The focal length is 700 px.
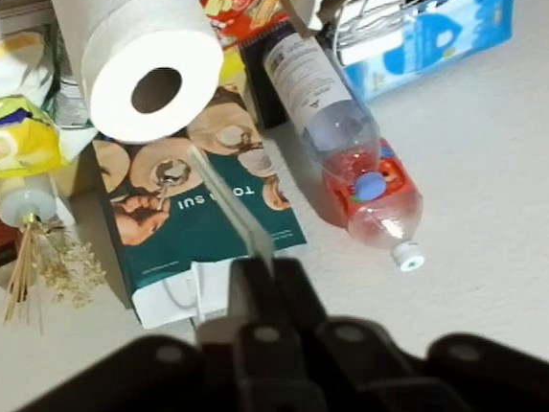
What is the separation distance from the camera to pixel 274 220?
831 millimetres

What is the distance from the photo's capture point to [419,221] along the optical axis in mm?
866

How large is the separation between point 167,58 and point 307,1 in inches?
5.77

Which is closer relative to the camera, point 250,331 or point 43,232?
point 250,331

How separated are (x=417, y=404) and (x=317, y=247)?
0.83m

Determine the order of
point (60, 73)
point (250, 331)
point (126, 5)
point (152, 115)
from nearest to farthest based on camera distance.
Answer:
1. point (250, 331)
2. point (126, 5)
3. point (152, 115)
4. point (60, 73)

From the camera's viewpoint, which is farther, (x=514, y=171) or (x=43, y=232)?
(x=514, y=171)

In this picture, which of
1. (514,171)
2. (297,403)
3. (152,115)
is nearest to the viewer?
(297,403)

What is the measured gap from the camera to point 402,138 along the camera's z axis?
3.313 feet

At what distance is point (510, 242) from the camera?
0.91 m

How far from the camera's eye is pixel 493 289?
880mm

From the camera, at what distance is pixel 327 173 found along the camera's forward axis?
0.86 meters

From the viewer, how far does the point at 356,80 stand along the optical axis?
39.39 inches

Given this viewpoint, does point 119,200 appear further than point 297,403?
Yes

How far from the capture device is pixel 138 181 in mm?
845

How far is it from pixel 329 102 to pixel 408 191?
0.460 ft

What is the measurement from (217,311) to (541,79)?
0.54 meters

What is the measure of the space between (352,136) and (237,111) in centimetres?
19.0

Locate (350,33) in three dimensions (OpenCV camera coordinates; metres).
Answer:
(0.088, -0.211, 0.903)

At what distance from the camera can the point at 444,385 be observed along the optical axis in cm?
11.0

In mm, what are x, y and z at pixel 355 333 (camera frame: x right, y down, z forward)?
(14, 23, 132)

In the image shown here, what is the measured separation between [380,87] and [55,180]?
47.0 centimetres

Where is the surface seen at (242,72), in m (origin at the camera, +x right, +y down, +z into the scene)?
(-0.044, -0.175, 0.940)
